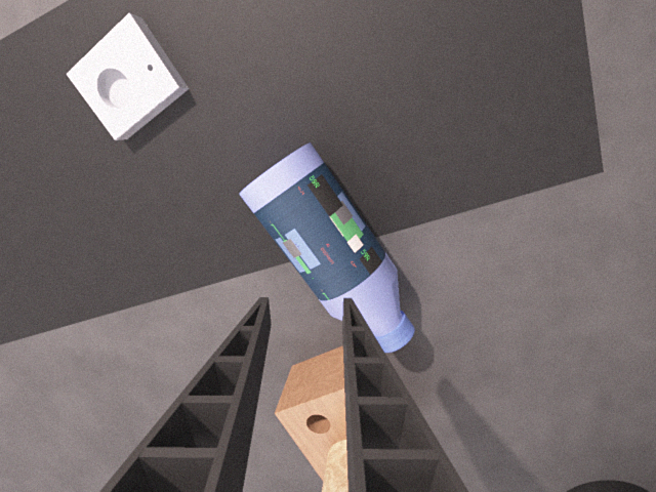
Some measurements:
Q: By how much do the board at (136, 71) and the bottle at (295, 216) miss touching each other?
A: Approximately 8.1 centimeters
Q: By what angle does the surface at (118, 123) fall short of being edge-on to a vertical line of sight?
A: Approximately 90 deg
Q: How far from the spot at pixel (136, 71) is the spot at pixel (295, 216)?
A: Approximately 15.1 centimeters
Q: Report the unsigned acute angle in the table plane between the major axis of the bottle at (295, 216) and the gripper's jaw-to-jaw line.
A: Approximately 54 deg
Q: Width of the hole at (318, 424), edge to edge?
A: Approximately 1.8 centimeters
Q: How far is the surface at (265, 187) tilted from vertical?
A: Approximately 86 deg
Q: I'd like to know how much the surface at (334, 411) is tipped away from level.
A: Approximately 0 deg
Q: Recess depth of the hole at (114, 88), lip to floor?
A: Approximately 0.8 centimeters
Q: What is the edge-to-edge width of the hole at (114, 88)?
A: Approximately 2.6 centimeters
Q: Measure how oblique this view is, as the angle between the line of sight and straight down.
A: Approximately 22 deg
